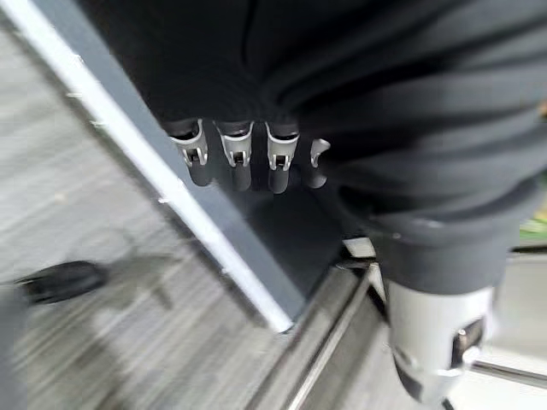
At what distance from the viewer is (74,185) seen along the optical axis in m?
0.553

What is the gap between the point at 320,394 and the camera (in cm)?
80.5

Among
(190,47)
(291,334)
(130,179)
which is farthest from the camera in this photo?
(291,334)

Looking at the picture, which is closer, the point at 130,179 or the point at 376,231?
the point at 376,231

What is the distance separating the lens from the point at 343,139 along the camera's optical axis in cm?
6.0

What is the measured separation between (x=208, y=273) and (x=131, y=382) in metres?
0.265

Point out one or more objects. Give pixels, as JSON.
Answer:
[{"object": "shelf", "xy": [213, 231]}, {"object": "grey wood-grain floor", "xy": [93, 342]}]

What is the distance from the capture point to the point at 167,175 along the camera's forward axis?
1.654 ft

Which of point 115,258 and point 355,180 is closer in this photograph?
point 355,180

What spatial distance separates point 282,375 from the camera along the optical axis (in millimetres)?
747

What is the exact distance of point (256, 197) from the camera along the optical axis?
1.995 feet

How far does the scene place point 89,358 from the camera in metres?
0.526

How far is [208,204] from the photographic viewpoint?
21.31 inches

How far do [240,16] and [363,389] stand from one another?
42.41 inches

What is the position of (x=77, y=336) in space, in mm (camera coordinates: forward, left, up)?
(520, 391, -225)

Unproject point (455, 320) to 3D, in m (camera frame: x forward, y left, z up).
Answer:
(0.060, -0.039, -0.022)

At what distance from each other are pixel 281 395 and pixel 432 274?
82.5 centimetres

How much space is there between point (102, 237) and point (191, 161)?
0.515 m
